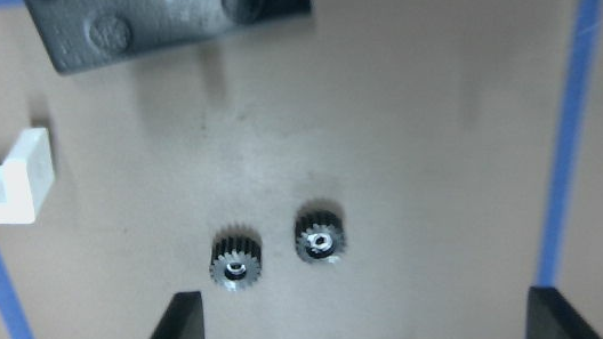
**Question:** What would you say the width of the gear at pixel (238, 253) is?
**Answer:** The width of the gear at pixel (238, 253) is 0.021 m.

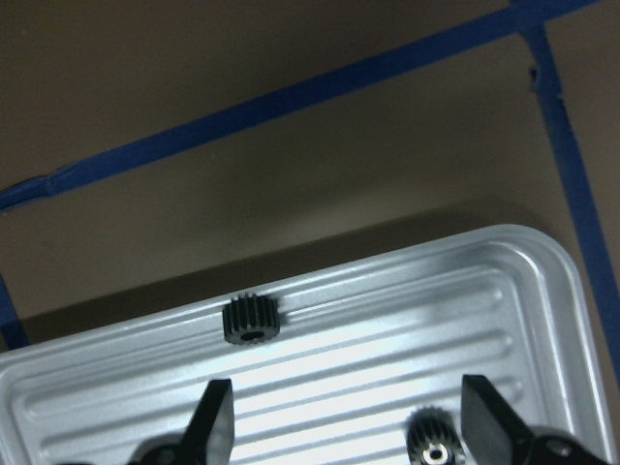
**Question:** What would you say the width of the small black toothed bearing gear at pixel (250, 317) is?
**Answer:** The width of the small black toothed bearing gear at pixel (250, 317) is 0.021 m.

